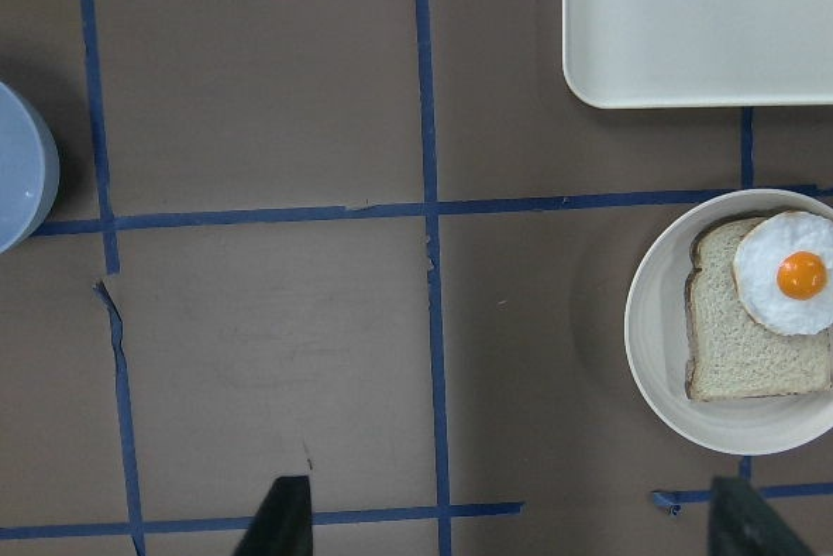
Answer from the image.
To center on the plate near [771, 424], the arm must translate right.
The bread lies at roughly 49.0 cm from the camera.
For the fingers to line up with the bread, the hand should shift 19.9 cm right.
